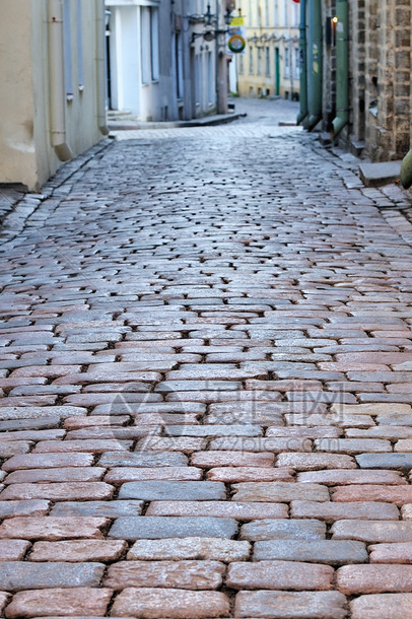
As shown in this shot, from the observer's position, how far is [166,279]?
8.08m

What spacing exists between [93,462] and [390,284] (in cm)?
357

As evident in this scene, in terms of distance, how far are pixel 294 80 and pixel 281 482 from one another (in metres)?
60.0

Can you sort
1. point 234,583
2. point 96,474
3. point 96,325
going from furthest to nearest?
point 96,325
point 96,474
point 234,583

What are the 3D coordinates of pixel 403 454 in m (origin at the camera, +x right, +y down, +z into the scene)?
(0.62, 0.45, 4.53)

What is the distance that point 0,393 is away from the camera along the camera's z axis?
5.50 meters

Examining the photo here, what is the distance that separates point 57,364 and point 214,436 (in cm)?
135

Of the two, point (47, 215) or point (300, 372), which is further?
point (47, 215)

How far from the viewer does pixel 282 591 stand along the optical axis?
133 inches

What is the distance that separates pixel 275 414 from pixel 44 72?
1021 cm

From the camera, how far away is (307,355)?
5.97m

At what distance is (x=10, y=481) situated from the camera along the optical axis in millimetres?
4342

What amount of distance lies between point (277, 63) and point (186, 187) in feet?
172

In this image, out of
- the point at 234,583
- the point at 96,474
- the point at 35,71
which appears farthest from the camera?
the point at 35,71

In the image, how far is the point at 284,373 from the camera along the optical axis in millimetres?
5646

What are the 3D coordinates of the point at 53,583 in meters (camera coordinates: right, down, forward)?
(-0.36, 0.65, 3.45)

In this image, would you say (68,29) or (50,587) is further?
(68,29)

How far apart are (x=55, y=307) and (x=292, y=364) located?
1886 mm

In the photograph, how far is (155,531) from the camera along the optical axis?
12.6 feet

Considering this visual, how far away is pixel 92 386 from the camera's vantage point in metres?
5.57

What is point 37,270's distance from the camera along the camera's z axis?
28.9 feet

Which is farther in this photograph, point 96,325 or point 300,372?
point 96,325

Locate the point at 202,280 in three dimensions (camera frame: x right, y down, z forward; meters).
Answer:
(-0.02, -0.16, 7.98)
